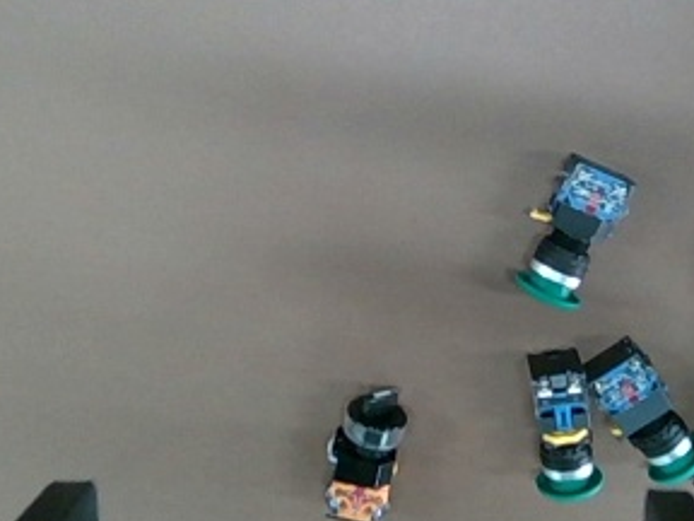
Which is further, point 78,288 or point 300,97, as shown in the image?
point 78,288

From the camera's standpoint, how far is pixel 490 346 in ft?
1.772

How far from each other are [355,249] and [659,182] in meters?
0.174

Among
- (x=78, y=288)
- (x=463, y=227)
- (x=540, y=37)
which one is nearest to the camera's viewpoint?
(x=540, y=37)

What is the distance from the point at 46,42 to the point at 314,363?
231 millimetres

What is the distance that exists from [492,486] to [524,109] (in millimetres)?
228

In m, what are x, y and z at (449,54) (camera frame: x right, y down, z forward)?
(0.055, -0.111, 0.491)

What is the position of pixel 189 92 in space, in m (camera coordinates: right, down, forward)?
(-0.085, -0.092, 0.512)

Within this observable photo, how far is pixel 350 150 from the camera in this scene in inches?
20.20

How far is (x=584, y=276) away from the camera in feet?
1.637

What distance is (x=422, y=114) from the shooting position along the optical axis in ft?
1.650

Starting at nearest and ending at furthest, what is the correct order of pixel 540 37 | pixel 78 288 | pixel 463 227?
pixel 540 37, pixel 463 227, pixel 78 288

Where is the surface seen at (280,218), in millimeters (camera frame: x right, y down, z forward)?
(-36, -24, 529)

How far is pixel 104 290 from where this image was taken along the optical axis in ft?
1.813

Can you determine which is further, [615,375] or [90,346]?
[90,346]

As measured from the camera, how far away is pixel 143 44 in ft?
1.662

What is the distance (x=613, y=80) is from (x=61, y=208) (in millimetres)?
314

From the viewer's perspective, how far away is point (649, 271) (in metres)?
0.517

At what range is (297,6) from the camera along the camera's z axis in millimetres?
492

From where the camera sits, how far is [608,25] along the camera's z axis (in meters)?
0.478

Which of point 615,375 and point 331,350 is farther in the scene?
point 331,350

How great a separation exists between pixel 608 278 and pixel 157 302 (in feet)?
0.844

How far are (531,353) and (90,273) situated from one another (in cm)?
25.6
